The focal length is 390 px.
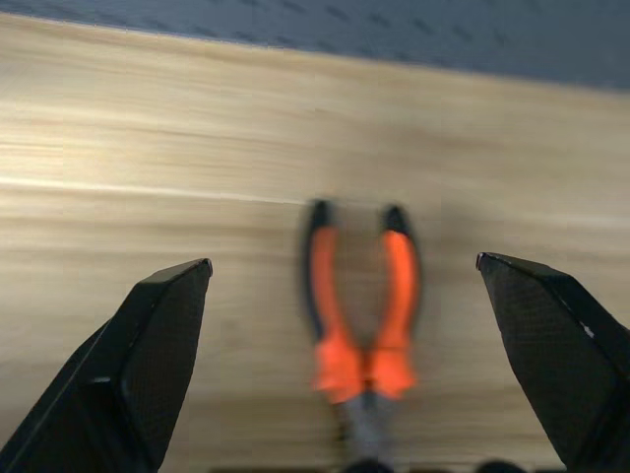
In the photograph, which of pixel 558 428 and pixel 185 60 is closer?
pixel 558 428

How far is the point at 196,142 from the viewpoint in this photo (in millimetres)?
199

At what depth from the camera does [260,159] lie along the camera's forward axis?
0.202m

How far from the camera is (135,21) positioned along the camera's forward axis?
0.206 meters

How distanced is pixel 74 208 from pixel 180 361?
0.133 metres

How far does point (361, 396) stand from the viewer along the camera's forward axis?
0.155 m

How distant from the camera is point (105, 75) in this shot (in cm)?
20.2

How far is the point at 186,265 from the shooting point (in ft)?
0.310

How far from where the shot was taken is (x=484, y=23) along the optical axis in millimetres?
215

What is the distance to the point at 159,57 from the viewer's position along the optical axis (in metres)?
0.211

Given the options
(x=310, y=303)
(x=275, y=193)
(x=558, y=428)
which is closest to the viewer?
(x=558, y=428)

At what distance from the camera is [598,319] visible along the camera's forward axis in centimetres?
6.7

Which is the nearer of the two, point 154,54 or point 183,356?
point 183,356

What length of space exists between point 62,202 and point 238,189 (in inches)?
3.17

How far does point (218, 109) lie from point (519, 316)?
17.7 cm

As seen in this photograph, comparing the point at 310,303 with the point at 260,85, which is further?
the point at 260,85

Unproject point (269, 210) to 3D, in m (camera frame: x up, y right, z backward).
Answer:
(0.013, -0.020, -0.192)

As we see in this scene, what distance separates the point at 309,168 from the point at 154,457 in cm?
15.8

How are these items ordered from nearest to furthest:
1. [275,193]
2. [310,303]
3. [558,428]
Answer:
1. [558,428]
2. [310,303]
3. [275,193]

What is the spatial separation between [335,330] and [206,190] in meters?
0.092

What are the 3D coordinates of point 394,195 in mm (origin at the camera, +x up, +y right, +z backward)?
(22, 45, -206)

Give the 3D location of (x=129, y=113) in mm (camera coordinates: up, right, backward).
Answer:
(63, -93, -198)

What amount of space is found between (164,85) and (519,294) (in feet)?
0.647
